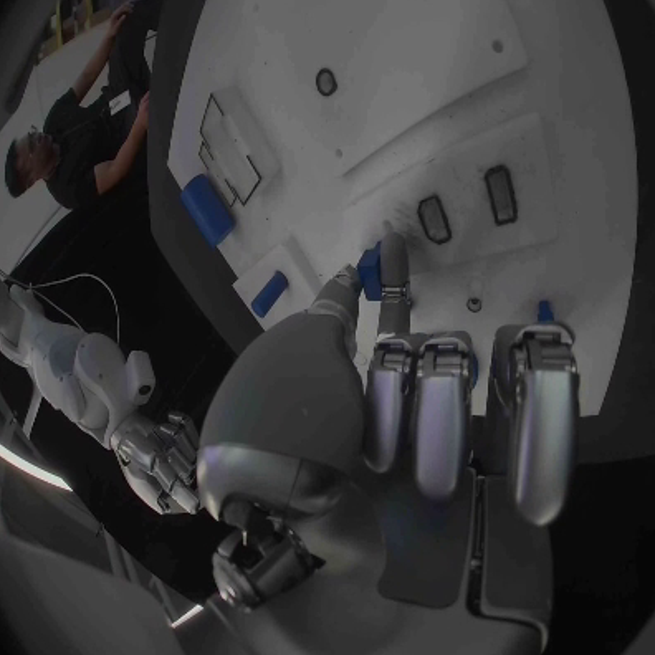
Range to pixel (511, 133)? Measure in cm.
Along the camera's viewing axis, pixel (511, 133) is 5.9 centimetres out.
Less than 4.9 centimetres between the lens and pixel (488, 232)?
Nope.
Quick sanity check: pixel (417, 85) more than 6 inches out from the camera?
Nope.
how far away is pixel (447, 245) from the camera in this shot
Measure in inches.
The estimated depth of pixel (447, 245) from the camera is 4.5 inches.
